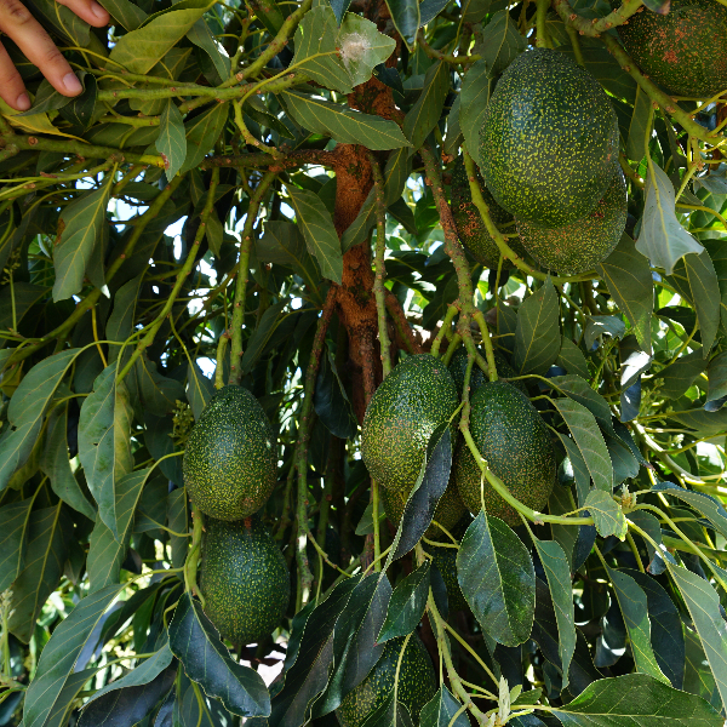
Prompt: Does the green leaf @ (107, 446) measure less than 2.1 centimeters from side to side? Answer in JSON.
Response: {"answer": false}

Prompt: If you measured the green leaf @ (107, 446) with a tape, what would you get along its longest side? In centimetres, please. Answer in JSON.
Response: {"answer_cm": 13.1}

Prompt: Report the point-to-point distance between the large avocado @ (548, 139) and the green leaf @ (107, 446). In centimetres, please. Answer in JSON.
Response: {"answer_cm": 39.1}

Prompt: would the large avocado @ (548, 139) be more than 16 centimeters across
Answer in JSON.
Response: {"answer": false}

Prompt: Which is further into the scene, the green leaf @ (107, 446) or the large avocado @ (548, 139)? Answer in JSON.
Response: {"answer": "green leaf"}

